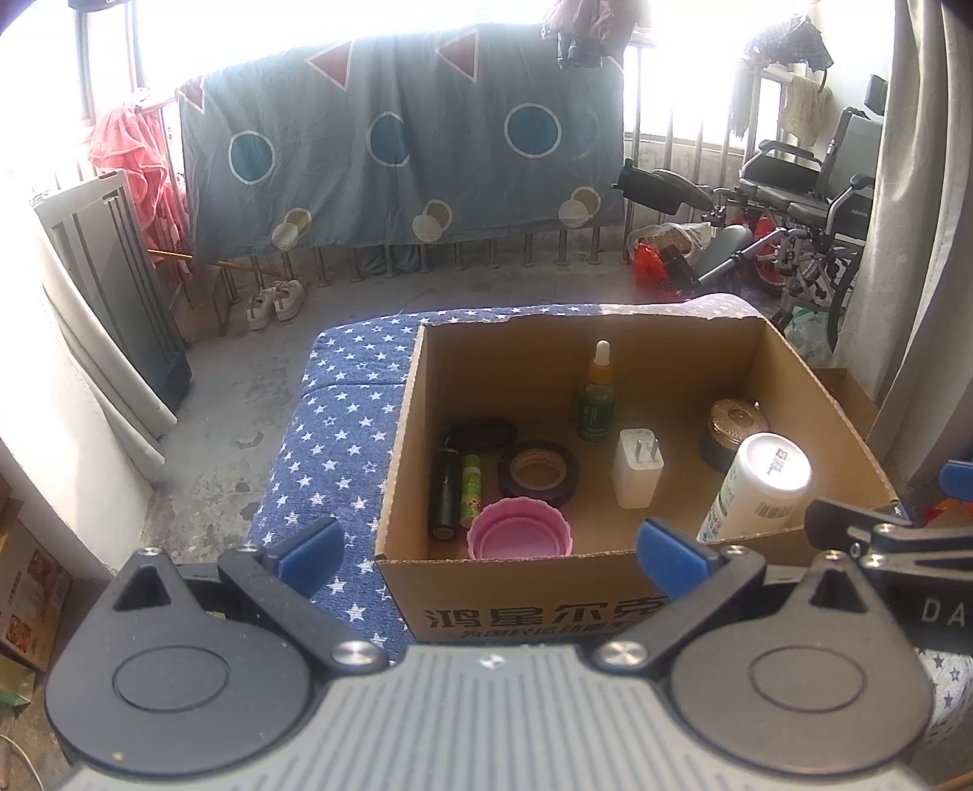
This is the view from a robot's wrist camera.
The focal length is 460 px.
Would it be a mistake to describe the gold-lidded jar as being to the right of the black tape roll in this photo? -> No.
If your gaze crosses the photo side to side and lands on the black tape roll earlier than the gold-lidded jar, which edge is it heading toward, right or left? -> Right.
Of the two ends of the x-interval covering the green tube and the white vitamin bottle at pixel (759,487), which, right or left, is set by the green tube? -> Left.
If the white plug adapter were nudged toward the picture's centre line, which way would it travel, right or left? -> Left.
In the camera's view, which way would the green tube need to slide to line up with the white plug adapter: right or left? -> Right.
